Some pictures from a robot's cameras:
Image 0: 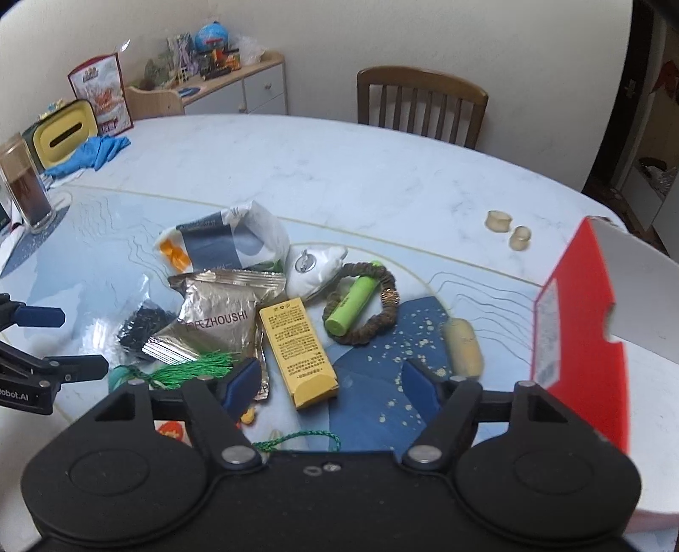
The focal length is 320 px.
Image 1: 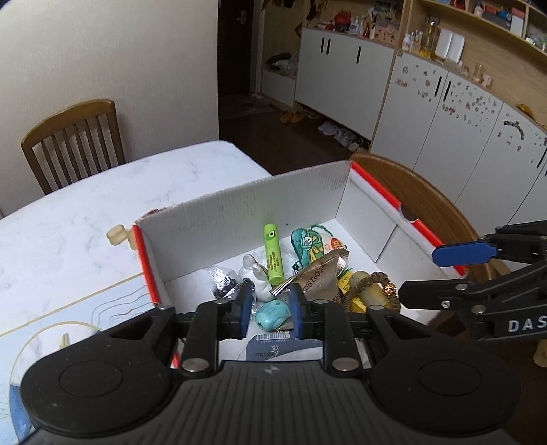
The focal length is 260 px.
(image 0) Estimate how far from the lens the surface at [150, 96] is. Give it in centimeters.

The depth of the surface at [150, 96] is 61.9 cm.

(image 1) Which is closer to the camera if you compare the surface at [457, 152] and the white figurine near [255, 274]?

Of the surface at [457, 152] and the white figurine near [255, 274], the lower depth value goes to the white figurine near [255, 274].

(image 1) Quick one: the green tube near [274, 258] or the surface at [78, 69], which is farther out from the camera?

Of the surface at [78, 69] and the green tube near [274, 258], the one sitting further away is the surface at [78, 69].

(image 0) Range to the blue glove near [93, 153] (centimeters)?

The range from the camera to the blue glove near [93, 153] is 48.4 cm.

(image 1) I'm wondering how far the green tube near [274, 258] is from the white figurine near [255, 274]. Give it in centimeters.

The vector from the white figurine near [255, 274] to the green tube near [274, 258] has a length of 2.7 cm.

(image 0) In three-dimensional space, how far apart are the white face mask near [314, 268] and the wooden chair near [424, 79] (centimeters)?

As the crow flies, the white face mask near [314, 268] to the wooden chair near [424, 79] is 98.9 cm.

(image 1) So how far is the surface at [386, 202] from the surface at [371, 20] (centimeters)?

The straight-line distance between the surface at [386, 202] and the surface at [371, 20] is 227.5 cm.

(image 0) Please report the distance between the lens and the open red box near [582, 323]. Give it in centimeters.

The open red box near [582, 323] is at a depth of 16.1 cm.

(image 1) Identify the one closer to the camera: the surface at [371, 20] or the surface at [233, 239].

Between the surface at [371, 20] and the surface at [233, 239], the one that comes first in depth is the surface at [233, 239].

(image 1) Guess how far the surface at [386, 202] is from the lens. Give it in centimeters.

The surface at [386, 202] lies at roughly 29.2 cm from the camera.

